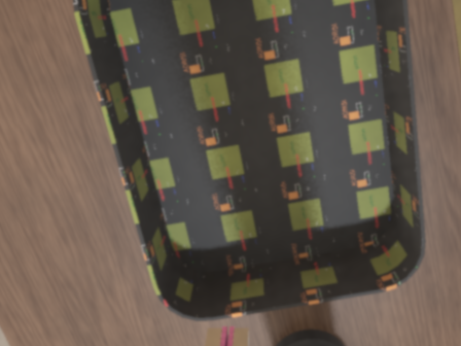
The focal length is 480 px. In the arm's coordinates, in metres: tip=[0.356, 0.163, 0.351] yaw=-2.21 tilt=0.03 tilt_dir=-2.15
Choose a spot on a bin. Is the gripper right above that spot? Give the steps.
Bin: at (259, 111)
Going straight down, the gripper lands at: (243, 114)
Error right in the picture ≈ 0.015 m
Error up in the picture ≈ 0.002 m
Picture right, in the arm's axes = (cos(yaw), sin(yaw)) = (cos(-2.21), sin(-2.21)) = (-0.597, -0.803)
Picture up, in the arm's axes = (-sin(yaw), cos(yaw)) = (0.803, -0.597)
Move = error right × picture right + error up × picture up = 0.015 × (-0.597, -0.803) + 0.002 × (0.803, -0.597) = (-0.007, -0.013) m
Target = tip + move = (0.356, 0.163) + (-0.007, -0.013) = (0.349, 0.150) m
Length of the move = √((-0.007)² + (-0.013)²) = 0.015 m
Lined up (within 0.02 m)? 0.015 < 0.02, so yes
